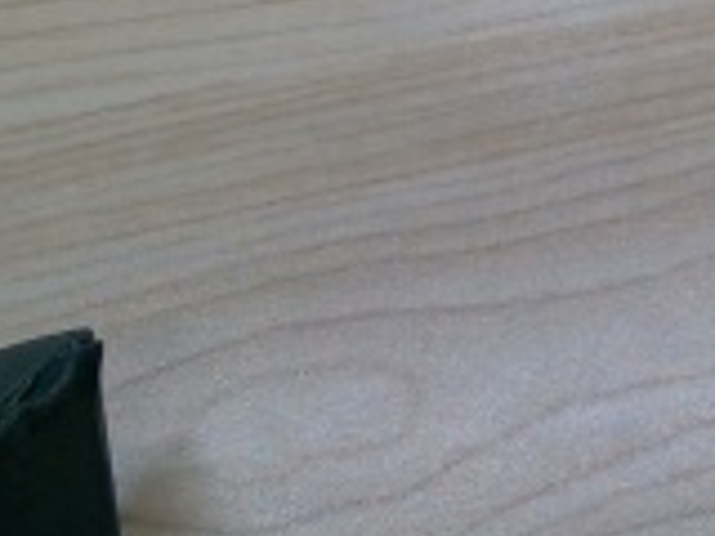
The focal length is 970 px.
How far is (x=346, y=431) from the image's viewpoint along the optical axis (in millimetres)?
104

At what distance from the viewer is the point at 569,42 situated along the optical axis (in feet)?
0.41

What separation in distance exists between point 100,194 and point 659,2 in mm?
76

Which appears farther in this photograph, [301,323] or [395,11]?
[395,11]

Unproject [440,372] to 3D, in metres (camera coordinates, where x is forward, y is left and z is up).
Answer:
(0.106, -0.009, -0.012)

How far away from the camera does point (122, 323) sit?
11.4 cm

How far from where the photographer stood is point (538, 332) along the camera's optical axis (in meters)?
0.11

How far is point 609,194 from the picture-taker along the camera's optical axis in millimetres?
114

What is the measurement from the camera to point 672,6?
0.416ft

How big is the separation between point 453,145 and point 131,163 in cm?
4.0

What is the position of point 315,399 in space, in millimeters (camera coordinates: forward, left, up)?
(106, 4, -14)

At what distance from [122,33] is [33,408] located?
72mm

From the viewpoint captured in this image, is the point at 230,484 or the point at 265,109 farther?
the point at 265,109

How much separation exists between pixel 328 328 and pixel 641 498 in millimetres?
39

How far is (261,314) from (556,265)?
34mm

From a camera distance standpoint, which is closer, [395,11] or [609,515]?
[609,515]

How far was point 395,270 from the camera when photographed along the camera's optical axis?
11.3cm

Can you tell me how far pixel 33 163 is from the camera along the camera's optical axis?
126 mm

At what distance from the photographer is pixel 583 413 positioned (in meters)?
0.10

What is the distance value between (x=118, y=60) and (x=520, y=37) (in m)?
0.05

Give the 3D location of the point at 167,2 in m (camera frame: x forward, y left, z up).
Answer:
(0.137, 0.025, 0.036)
